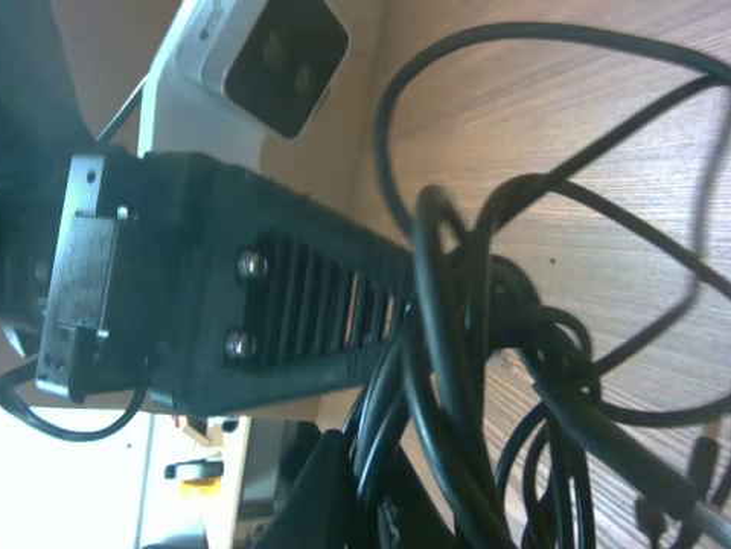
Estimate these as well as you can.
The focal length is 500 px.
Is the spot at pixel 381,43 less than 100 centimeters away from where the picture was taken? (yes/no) Yes.
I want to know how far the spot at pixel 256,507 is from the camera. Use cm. Approx. 234.2 centimeters.
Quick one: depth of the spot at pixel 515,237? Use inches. Approx. 19.0 inches.
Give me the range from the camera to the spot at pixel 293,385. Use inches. Approx. 4.7 inches.
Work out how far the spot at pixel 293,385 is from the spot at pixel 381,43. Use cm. Approx. 83.8 centimeters.
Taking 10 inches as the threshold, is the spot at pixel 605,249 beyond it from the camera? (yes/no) Yes.
